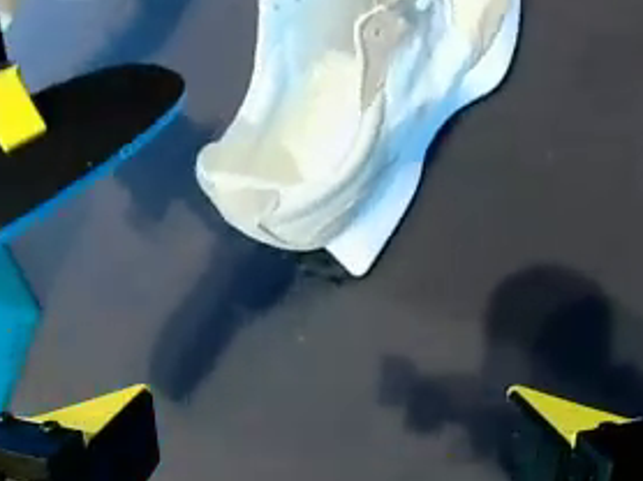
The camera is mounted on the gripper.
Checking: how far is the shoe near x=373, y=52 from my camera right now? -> 22.2 cm.
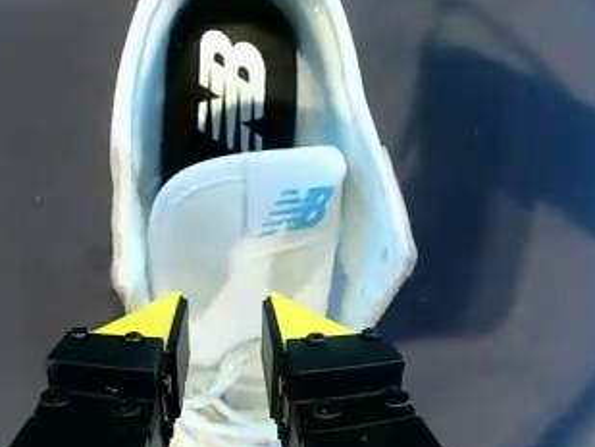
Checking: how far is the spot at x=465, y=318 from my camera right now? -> 25.6 cm.
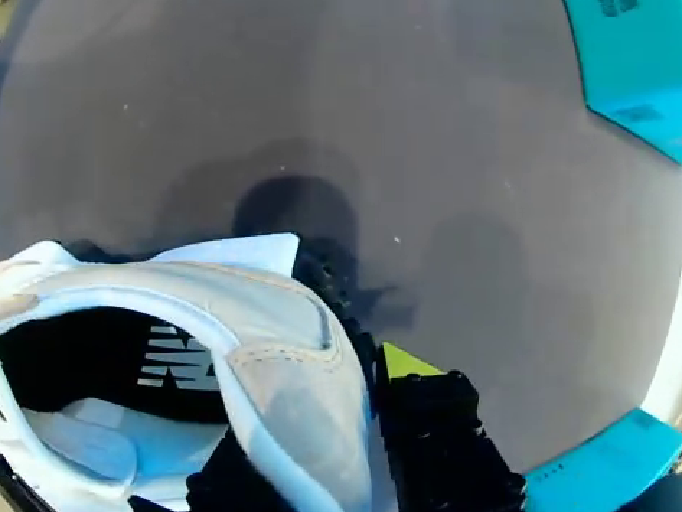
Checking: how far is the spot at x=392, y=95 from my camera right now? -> 16.4 cm.
